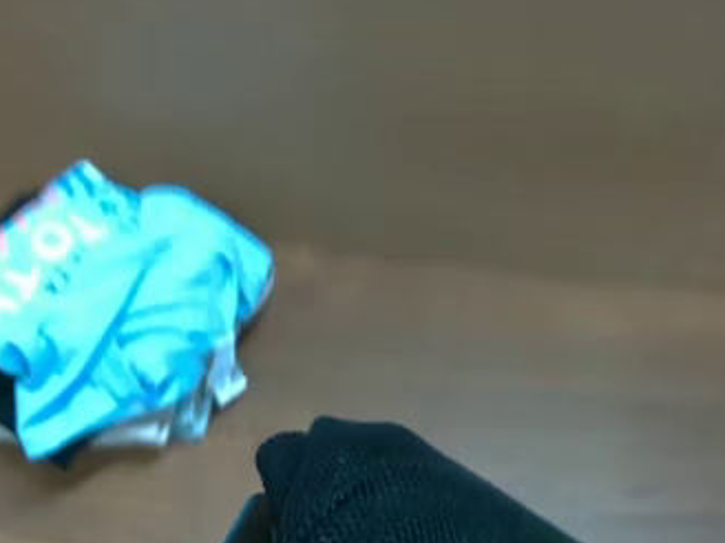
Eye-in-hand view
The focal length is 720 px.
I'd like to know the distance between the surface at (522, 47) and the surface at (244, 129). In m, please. 0.270 m.
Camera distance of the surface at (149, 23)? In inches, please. 24.0 in.
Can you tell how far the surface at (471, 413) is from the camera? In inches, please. 28.1 in.
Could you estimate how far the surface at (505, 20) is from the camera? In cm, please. 58.5 cm.
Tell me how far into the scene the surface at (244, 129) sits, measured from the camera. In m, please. 0.701 m.
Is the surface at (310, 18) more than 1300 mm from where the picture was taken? No.
